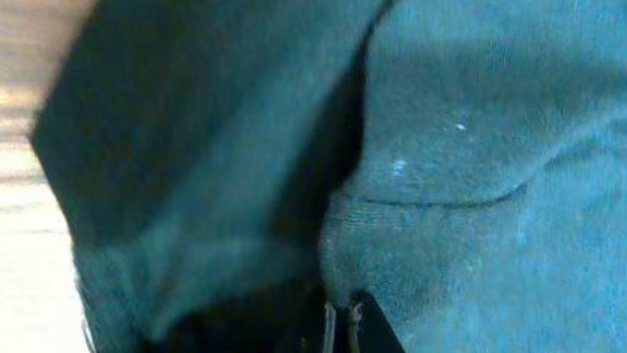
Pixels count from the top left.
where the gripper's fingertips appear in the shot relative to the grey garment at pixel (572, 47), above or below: below
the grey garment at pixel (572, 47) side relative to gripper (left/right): right
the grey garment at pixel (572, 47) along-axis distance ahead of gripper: 4.3 cm
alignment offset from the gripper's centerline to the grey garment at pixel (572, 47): right 5.5 cm; up 4.1 cm
